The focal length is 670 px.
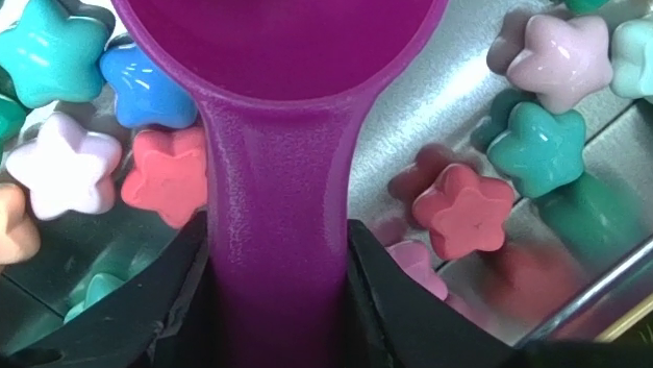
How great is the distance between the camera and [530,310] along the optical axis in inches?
6.23

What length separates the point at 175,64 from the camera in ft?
0.322

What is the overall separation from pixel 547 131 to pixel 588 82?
0.56 inches

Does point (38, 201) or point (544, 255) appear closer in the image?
point (38, 201)

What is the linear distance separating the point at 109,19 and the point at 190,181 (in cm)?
3.9

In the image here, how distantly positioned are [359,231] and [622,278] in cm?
6.1

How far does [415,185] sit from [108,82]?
0.078 meters

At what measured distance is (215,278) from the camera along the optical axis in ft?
0.346

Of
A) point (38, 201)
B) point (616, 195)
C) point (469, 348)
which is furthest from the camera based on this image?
point (616, 195)

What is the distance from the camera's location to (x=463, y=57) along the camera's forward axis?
0.159 metres

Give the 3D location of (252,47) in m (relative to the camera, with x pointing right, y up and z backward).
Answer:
(-0.012, 0.022, -0.108)

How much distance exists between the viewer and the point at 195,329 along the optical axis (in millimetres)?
90

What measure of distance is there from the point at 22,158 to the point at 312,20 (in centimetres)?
7.0

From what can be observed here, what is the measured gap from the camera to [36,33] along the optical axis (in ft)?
0.425

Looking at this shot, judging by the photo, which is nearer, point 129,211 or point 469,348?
point 469,348

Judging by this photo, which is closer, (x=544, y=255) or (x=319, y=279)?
(x=319, y=279)

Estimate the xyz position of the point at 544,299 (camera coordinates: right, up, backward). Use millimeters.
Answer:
(49, -26, -157)

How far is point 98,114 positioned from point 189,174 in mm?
24

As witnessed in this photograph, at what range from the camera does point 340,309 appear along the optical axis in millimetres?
107

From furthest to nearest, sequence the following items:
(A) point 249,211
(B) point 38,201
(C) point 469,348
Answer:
(B) point 38,201 > (A) point 249,211 > (C) point 469,348

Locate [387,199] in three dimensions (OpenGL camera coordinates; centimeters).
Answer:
(1.5, -0.4, -17.1)

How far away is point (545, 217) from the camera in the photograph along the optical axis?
172 millimetres

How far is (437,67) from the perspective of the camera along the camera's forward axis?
0.522ft
